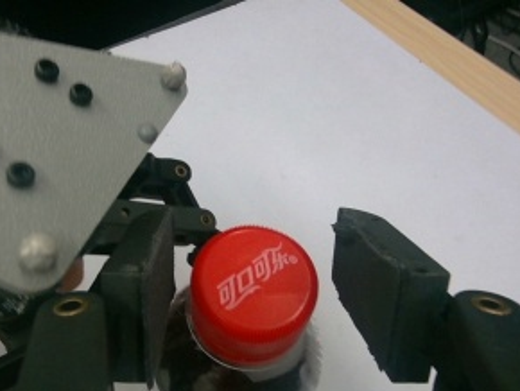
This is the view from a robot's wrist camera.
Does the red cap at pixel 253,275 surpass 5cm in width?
no
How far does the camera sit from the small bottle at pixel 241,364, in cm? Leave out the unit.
9.7
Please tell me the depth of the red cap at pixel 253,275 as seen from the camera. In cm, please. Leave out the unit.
7.7
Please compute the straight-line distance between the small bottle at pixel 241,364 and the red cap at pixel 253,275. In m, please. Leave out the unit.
0.032
